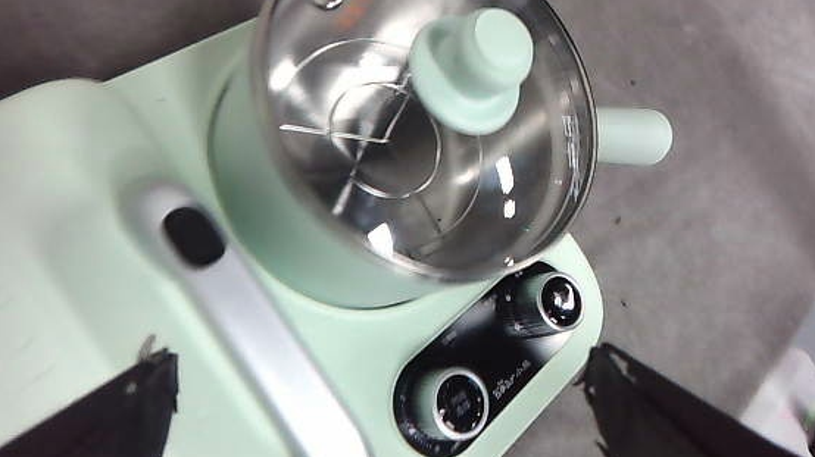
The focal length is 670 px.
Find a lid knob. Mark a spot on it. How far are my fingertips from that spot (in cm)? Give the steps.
Where the fingertips would meet: pixel (389, 368), depth ~ 12.3 cm
Lid knob: pixel (470, 60), depth ~ 24.1 cm
Forward = object depth - fingertip depth = 24.1 - 12.3 = 11.8 cm
Right of the fingertips ~ 3.0 cm
Down from the fingertips ~ -8.3 cm
Distance = sqrt(forward**2 + right**2 + down**2) = sqrt(11.8**2 + 3.0**2 + (-8.3)**2) = 14.7 cm
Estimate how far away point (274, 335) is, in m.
0.241
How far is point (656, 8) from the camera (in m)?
0.592
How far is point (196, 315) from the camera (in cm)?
26.5
